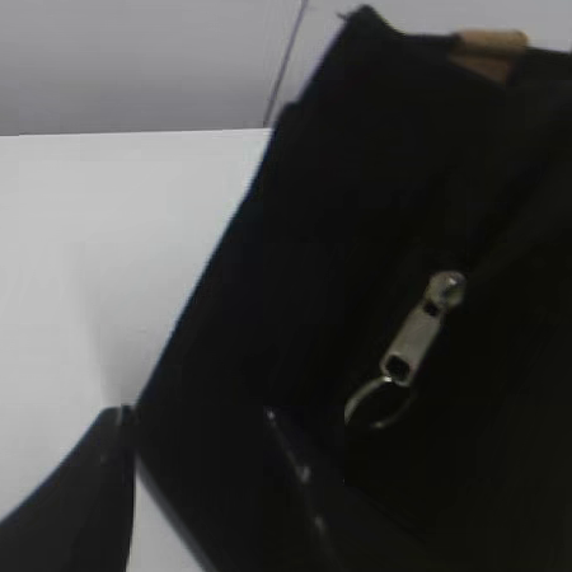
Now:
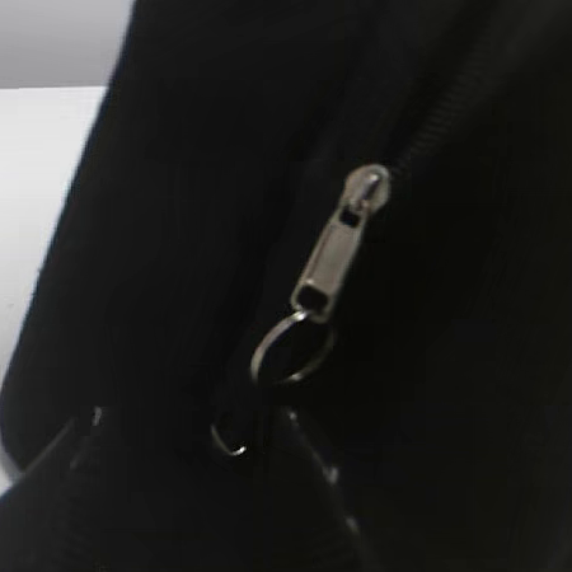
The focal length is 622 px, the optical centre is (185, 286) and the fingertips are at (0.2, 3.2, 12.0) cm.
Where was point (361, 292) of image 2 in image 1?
[435, 368]
